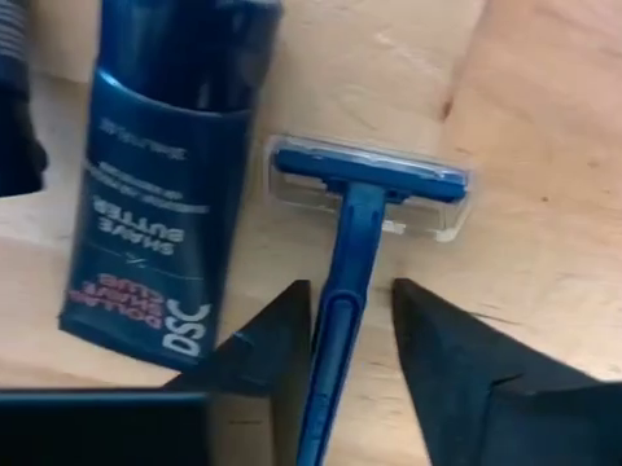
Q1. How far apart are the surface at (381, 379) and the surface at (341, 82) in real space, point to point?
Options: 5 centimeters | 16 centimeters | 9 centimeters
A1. 9 centimeters

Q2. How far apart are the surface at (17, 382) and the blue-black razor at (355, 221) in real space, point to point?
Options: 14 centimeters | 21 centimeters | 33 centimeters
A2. 14 centimeters

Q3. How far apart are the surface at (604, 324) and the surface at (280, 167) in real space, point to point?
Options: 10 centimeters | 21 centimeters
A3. 10 centimeters

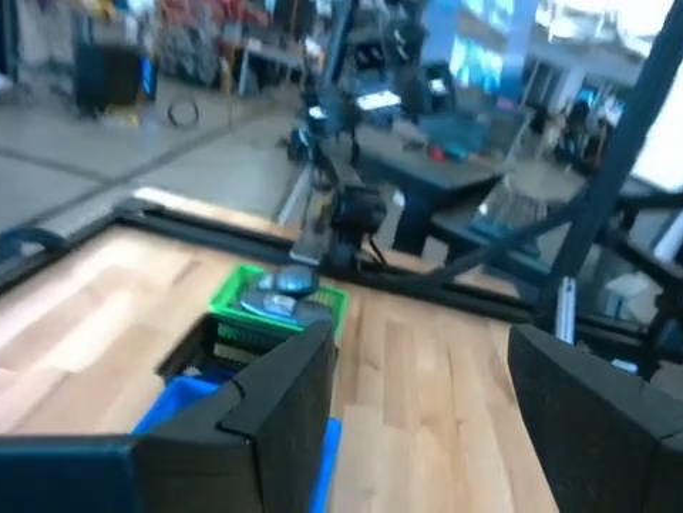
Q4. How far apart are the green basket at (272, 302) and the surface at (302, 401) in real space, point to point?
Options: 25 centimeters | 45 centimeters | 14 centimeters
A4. 45 centimeters

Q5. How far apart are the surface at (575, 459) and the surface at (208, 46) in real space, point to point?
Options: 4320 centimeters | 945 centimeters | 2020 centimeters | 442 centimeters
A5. 442 centimeters

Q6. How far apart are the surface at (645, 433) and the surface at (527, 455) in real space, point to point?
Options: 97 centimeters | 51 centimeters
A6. 51 centimeters

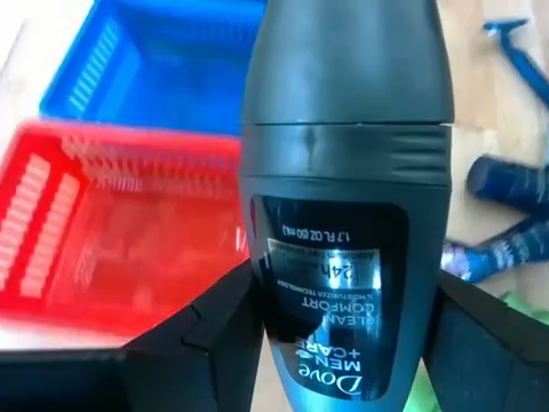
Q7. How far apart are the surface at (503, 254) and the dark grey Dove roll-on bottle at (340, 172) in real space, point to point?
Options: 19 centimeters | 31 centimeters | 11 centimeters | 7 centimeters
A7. 19 centimeters

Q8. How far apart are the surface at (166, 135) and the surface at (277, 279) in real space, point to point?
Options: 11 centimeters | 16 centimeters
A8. 16 centimeters

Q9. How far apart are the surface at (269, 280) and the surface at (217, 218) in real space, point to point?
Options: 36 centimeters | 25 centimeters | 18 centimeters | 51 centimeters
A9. 18 centimeters

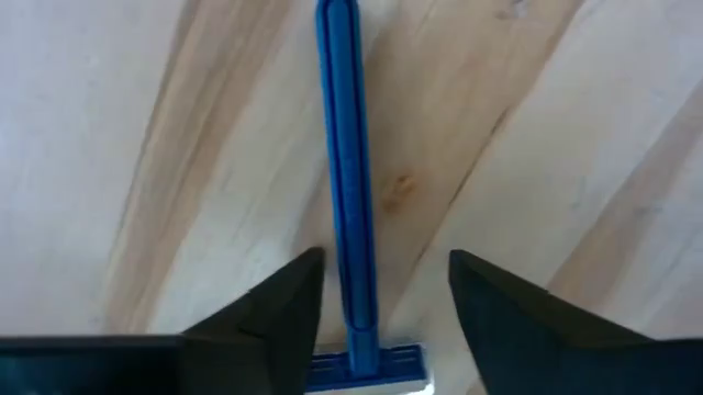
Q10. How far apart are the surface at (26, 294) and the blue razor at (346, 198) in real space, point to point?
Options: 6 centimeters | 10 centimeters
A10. 10 centimeters

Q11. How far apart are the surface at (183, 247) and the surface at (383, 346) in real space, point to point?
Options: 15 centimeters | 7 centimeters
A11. 7 centimeters

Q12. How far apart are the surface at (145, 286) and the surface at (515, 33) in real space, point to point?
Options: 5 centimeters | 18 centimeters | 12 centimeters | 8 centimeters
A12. 12 centimeters

